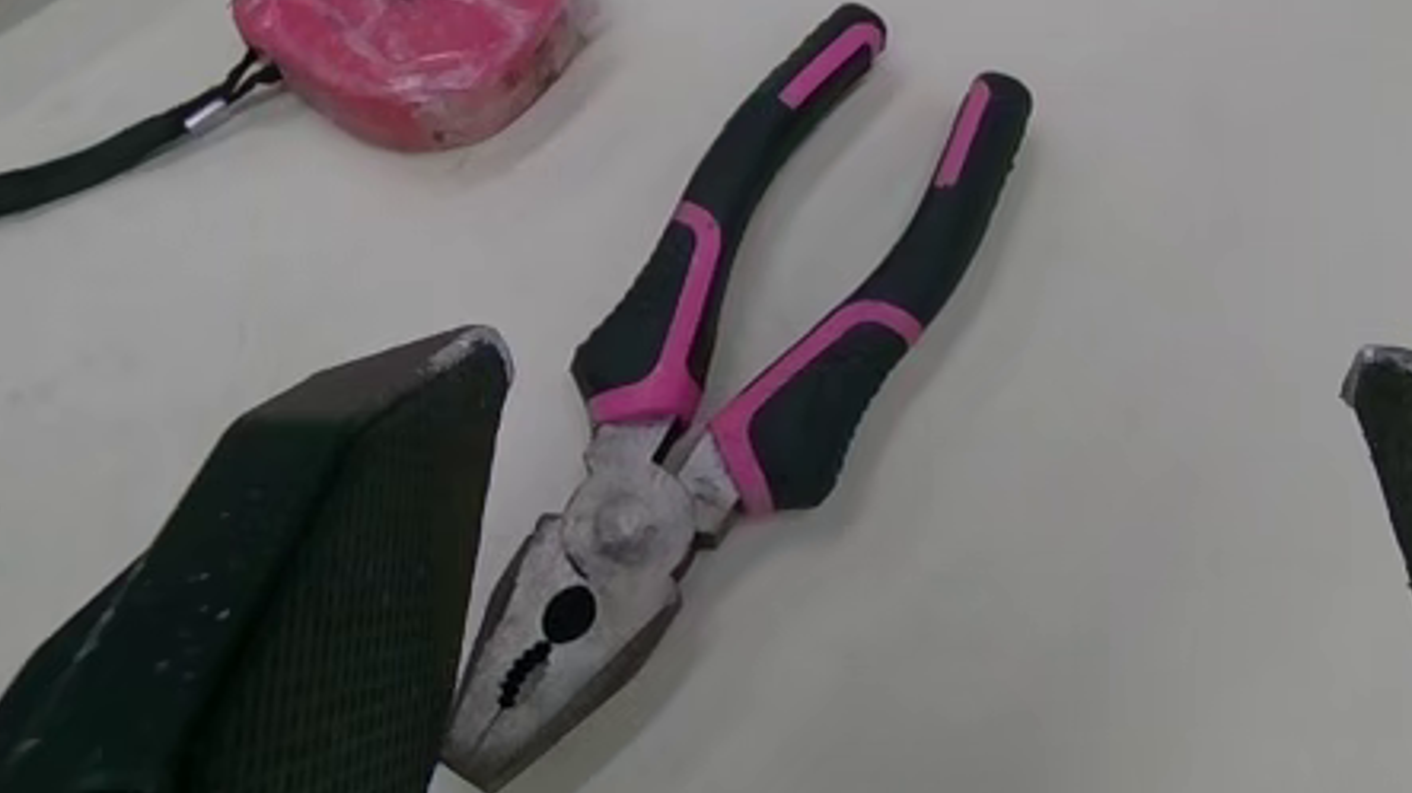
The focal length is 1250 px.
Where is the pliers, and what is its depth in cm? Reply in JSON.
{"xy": [581, 606], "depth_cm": 19.0}
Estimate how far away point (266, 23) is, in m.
0.232
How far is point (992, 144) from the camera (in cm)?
23.3
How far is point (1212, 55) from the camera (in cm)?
26.3
